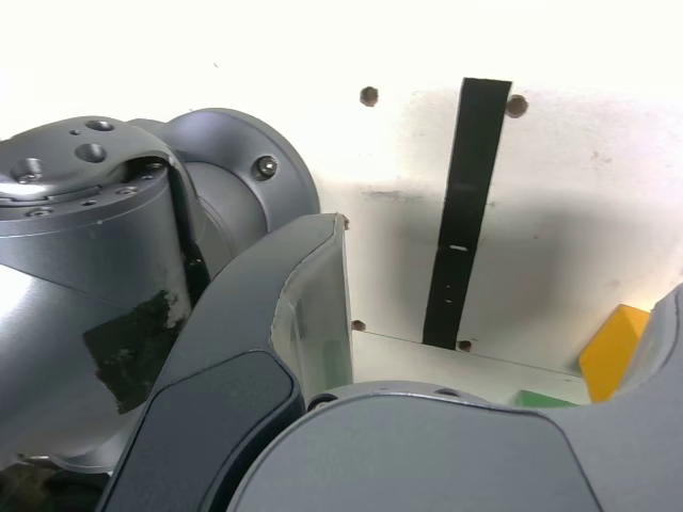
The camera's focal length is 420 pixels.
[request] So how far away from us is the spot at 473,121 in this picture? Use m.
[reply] It's about 0.184 m away.
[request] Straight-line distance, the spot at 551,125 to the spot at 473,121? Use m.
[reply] Best guess: 0.032 m.
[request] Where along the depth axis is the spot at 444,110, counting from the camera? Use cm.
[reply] 18.5 cm, roughly.
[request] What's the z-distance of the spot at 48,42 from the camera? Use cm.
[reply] The depth is 22.0 cm.
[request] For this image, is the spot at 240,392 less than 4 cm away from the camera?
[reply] No
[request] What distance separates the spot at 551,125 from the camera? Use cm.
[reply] Depth: 17.7 cm.
